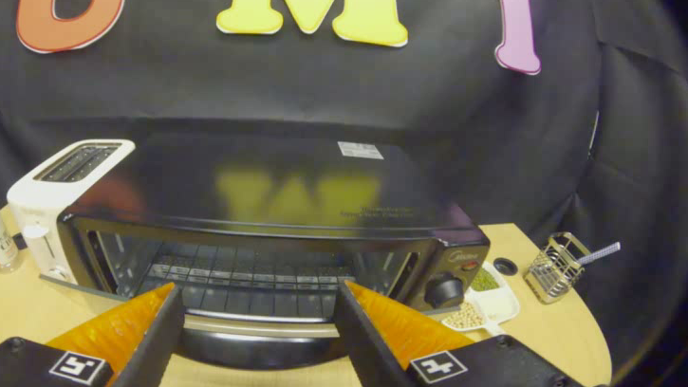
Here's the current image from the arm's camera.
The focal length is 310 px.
> Quick one: the white toaster at (x=64, y=193) nearer the lens than the toaster oven at (x=272, y=245)?
no
> what is distance between the white toaster at (x=64, y=193) and the spot at (x=100, y=240)
approx. 0.114 m
> Estimate how far the toaster oven at (x=272, y=245) lies from the white divided dish at (x=486, y=302) in the physical scene.
approx. 0.367 m
> how about the spot at (x=469, y=41), is it farther than 0.7 m from the camera
no
> Please report the distance between the lens and the white divided dish at (x=486, y=302).
approx. 0.392 m
> Between the spot at (x=167, y=230) and the spot at (x=369, y=151), what's the distance?
approx. 0.255 m
